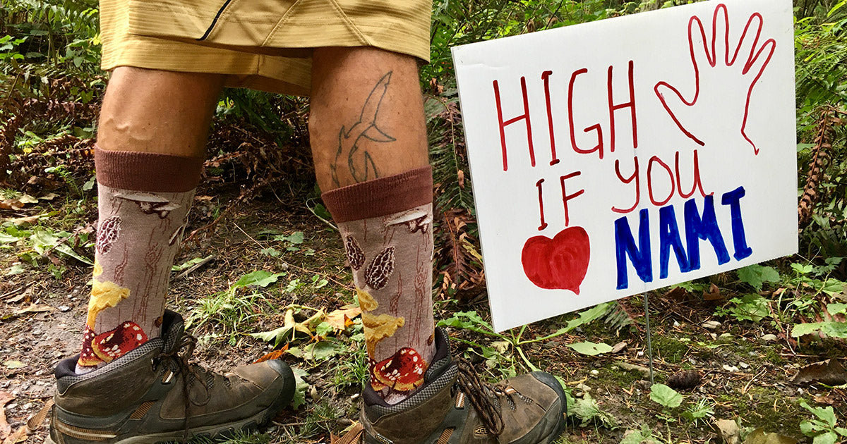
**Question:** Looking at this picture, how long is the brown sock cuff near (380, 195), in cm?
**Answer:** 10.4cm

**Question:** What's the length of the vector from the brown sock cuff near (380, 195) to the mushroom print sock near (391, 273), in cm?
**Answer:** 8.2cm

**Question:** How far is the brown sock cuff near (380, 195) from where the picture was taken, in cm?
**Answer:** 89.7cm

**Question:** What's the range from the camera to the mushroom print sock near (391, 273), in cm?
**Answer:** 92.5cm

